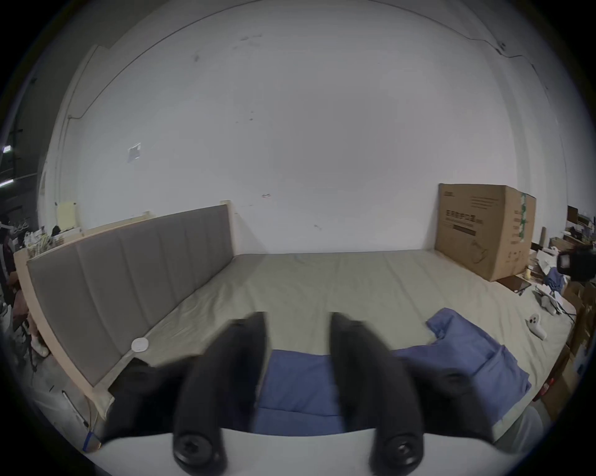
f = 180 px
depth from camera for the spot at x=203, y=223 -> 813 mm
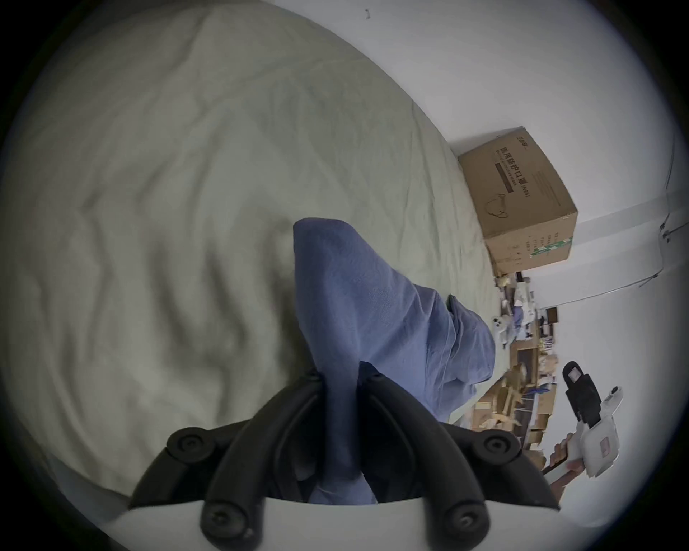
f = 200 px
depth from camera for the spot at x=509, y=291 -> 1031 mm
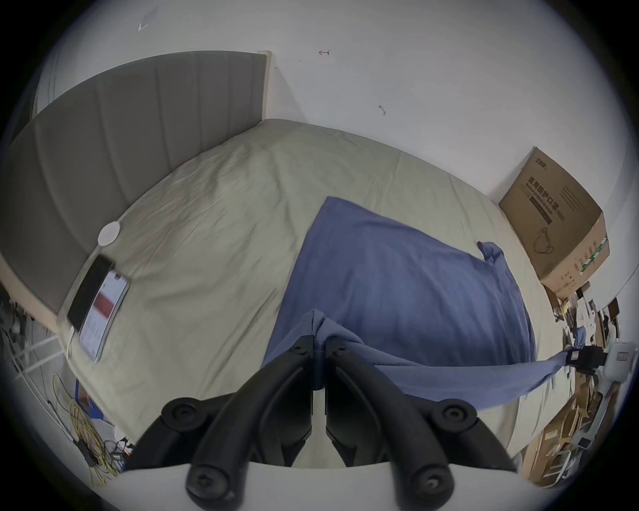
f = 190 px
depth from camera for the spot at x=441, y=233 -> 418 mm
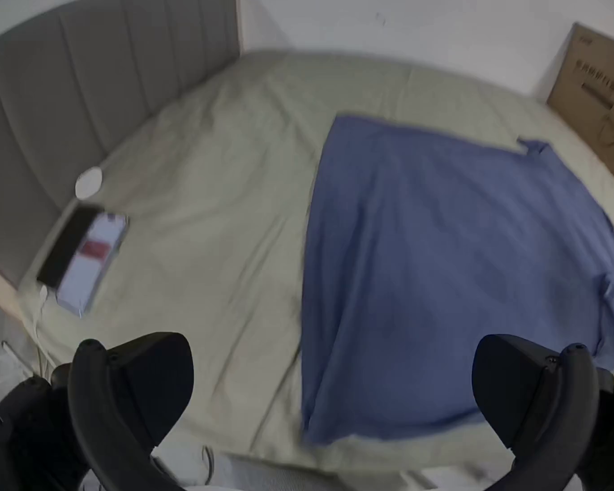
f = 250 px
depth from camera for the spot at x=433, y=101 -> 541 mm
